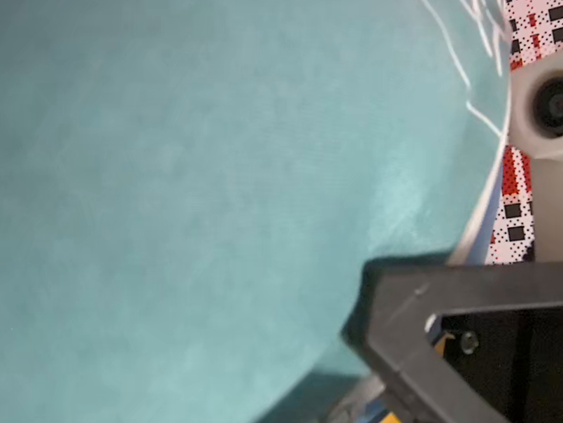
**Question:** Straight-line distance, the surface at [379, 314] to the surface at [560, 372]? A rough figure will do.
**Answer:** 6 cm.

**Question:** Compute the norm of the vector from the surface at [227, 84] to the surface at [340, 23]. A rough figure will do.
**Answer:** 2 cm.

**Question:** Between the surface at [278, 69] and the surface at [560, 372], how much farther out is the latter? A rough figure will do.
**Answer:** 5 cm.

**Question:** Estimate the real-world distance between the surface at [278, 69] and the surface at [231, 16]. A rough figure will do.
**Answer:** 1 cm.

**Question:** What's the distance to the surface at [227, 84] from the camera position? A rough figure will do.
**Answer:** 6 cm.

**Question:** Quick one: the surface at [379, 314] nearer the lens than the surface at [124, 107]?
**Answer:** No.

